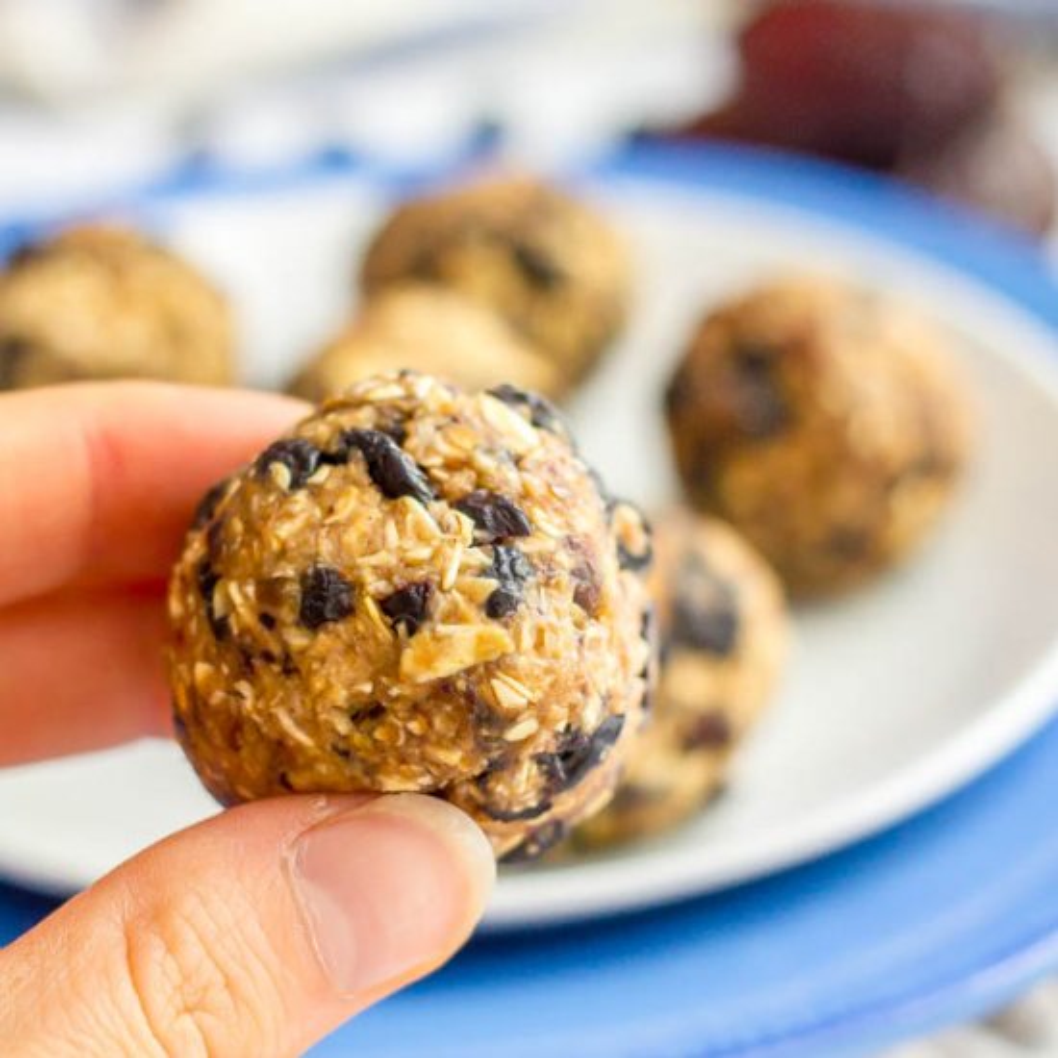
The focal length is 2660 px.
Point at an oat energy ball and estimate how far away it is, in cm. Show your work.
Location: (416, 614)
Edge pixels: (174, 587), (643, 637)
Size in pixels = √((643 − 174)² + (637 − 587)²) = 472 px
Real size ≈ 3.5 cm
Depth = focal length × real size / size in pixels = 2660 × 3.5 / 472 = 19.7 cm
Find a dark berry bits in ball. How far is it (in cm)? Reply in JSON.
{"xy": [389, 466], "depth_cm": 20.1}
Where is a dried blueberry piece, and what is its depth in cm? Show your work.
Location: (705, 610)
Edge pixels: (689, 554), (718, 656)
Size in pixels = √((718 − 689)² + (656 − 554)²) = 106 px
Real size ≈ 1.1 cm
Depth = focal length × real size / size in pixels = 2660 × 1.1 / 106 = 27.6 cm
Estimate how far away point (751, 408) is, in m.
0.325
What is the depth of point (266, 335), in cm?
39.5
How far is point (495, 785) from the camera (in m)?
0.200
